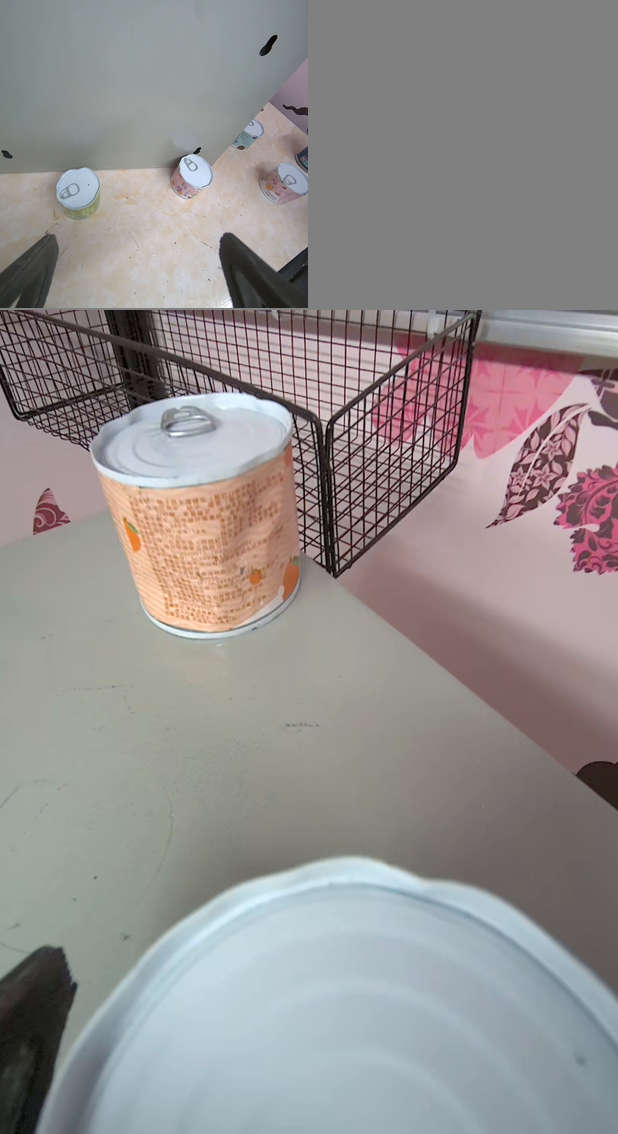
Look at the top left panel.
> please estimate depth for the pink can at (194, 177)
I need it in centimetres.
36.9 centimetres
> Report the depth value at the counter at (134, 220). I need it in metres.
0.350 metres
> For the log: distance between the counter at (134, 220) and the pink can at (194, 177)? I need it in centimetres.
14.9 centimetres
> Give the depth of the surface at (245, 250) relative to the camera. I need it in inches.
3.3 inches
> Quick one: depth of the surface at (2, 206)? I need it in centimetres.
30.1 centimetres
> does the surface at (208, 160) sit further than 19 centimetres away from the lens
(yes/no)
yes
